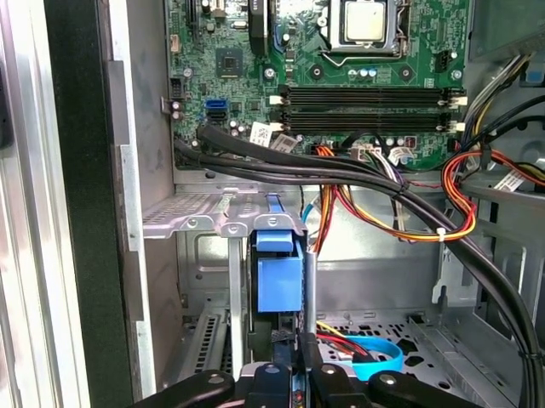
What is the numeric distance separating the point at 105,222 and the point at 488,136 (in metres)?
0.31

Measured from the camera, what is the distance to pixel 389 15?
0.883 feet

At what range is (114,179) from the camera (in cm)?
13.3

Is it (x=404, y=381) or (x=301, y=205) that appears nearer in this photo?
(x=404, y=381)

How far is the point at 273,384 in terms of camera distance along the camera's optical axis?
9.9 centimetres

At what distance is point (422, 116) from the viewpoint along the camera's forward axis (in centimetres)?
28.5

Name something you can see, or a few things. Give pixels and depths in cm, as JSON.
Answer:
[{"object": "motherboard", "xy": [324, 77], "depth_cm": 27.9}]

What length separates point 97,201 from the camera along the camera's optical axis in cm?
13.2

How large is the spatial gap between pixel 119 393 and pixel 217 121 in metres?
0.20

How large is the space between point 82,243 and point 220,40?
0.20 metres

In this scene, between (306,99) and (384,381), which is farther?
(306,99)

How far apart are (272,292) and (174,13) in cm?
23.5

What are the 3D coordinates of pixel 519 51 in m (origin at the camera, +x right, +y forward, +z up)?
(0.193, 0.261, 0.123)

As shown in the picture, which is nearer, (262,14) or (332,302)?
(262,14)

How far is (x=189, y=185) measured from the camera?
0.982 ft

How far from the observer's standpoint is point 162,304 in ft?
0.82

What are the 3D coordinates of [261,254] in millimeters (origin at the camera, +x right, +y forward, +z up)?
(-6, 159, -22)

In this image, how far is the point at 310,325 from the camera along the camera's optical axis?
0.17 metres
